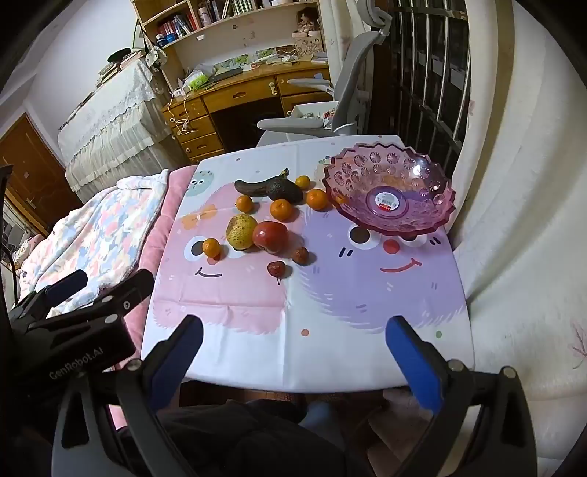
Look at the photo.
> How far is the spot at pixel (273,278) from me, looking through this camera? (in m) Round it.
0.42 m
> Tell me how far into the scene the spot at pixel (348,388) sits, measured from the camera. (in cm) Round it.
30 cm
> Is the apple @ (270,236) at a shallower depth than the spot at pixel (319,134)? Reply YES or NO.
YES
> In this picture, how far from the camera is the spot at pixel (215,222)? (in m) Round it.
0.53 m
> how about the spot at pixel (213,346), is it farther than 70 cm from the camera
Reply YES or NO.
NO
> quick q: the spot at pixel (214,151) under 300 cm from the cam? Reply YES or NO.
YES
